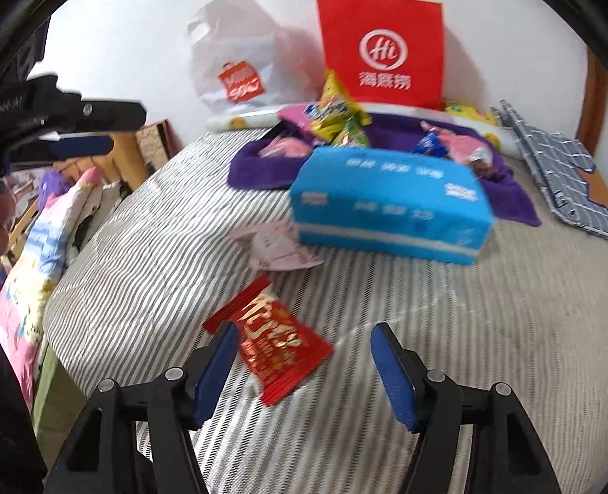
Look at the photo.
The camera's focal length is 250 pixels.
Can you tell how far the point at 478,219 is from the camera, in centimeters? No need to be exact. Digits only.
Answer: 14
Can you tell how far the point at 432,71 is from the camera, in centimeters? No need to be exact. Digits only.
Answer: 32
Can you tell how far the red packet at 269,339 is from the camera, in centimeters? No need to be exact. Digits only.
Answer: 14
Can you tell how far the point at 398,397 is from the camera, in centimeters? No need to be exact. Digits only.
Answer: 6
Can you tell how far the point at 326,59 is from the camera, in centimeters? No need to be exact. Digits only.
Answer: 37
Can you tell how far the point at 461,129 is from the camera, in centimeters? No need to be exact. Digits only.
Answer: 32
